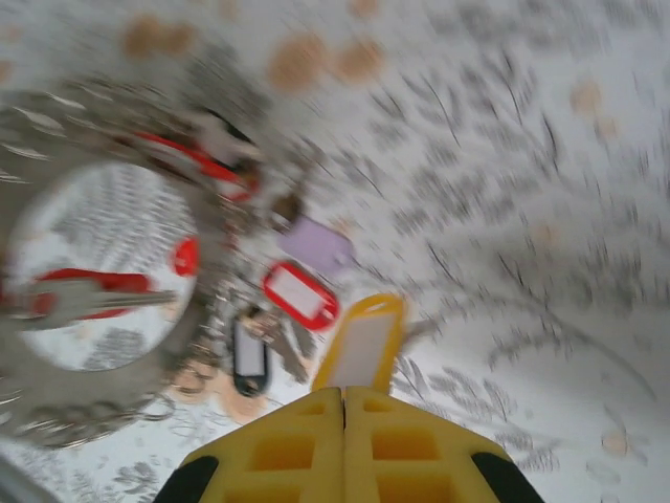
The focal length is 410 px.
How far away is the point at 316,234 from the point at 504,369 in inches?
4.52

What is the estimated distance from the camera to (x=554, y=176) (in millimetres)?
187

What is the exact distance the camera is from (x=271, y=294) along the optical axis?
0.226 metres

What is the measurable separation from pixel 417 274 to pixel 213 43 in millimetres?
216

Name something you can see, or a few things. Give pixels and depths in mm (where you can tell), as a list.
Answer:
- key [283,344]: 220 mm
- keyring [73,126]

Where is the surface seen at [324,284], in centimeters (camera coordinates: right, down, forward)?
(-0.7, 1.8, 21.9)

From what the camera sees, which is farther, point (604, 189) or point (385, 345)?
point (604, 189)

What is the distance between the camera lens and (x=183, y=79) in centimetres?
28.6

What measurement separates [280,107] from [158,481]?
23.3 cm

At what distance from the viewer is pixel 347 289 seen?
21.4 centimetres

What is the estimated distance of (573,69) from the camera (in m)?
0.192

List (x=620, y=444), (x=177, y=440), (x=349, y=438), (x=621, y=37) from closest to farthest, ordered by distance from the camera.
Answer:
(x=349, y=438), (x=620, y=444), (x=621, y=37), (x=177, y=440)

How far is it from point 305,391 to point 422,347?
66 mm

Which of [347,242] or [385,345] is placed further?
[347,242]

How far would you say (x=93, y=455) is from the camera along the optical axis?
10.08 inches

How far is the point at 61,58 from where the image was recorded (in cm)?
34.5

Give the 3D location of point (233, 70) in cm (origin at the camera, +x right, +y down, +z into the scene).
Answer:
(-6.9, -12.0, 27.0)

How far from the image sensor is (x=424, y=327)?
0.643 feet
